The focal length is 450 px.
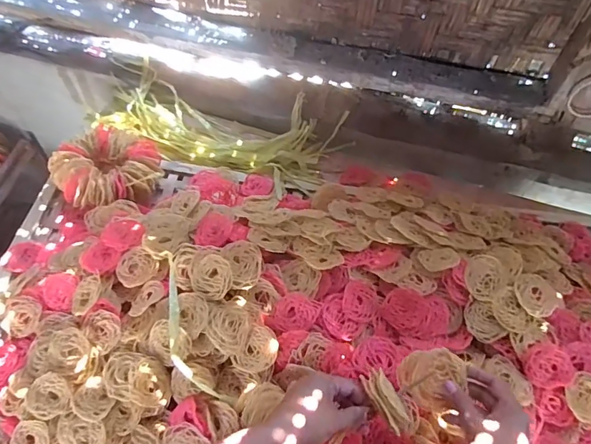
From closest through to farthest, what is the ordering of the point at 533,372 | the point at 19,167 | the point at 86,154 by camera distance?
the point at 533,372 < the point at 86,154 < the point at 19,167

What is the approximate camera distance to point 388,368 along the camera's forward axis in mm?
622

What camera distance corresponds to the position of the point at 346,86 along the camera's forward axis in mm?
1071

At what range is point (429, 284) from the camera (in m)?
0.677

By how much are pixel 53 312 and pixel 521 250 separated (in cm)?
77.2

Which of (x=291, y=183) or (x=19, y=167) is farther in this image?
(x=19, y=167)

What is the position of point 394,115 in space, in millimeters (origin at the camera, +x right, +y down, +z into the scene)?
(222, -238, 1005)

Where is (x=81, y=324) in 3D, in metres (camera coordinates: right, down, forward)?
(-0.318, 0.153, 0.666)

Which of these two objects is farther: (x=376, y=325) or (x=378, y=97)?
(x=378, y=97)

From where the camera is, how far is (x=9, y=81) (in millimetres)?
1132

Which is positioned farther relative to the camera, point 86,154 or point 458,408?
point 86,154

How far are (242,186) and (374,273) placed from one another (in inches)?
13.24

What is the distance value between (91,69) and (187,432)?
2.830 feet

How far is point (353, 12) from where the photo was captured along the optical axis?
0.897 meters

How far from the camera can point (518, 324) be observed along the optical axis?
652mm

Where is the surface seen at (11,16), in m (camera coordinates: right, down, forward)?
(-0.666, -0.481, 1.051)

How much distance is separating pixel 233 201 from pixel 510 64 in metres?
0.633

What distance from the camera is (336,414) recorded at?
1.600 feet

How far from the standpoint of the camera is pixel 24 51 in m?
1.074

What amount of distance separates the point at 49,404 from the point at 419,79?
857 millimetres

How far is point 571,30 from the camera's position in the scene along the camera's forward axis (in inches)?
32.72

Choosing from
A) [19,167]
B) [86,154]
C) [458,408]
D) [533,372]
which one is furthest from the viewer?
[19,167]

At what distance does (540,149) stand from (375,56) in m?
0.406
